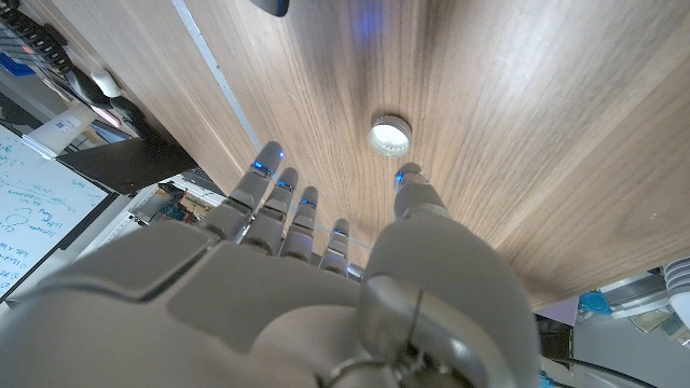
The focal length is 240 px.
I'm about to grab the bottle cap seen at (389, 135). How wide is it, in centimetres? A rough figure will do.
About 4 cm.
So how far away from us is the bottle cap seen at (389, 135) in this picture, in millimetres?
About 217 mm.
